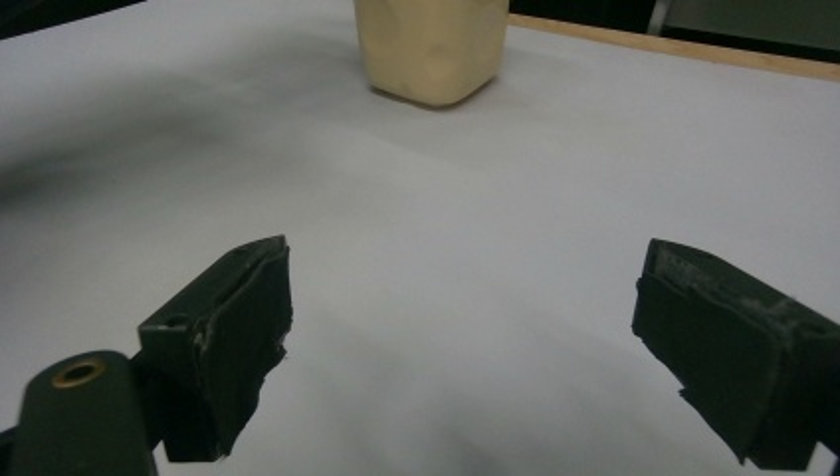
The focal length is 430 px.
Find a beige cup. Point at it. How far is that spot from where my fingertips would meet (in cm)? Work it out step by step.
Where the fingertips would meet: at (453, 262), depth ≈ 11.2 cm
Beige cup: at (430, 40), depth ≈ 25.5 cm
Ahead = object depth - fingertip depth = 25.5 - 11.2 = 14.3 cm
Right of the fingertips ≈ -0.2 cm
Down from the fingertips ≈ -12.3 cm
Total distance = sqrt(ahead^2 + right^2 + down^2) = sqrt(14.3^2 + (-0.2)^2 + (-12.3)^2) = 18.9 cm
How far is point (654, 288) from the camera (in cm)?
8.6
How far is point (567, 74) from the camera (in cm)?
32.6
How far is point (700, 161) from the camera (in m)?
0.238
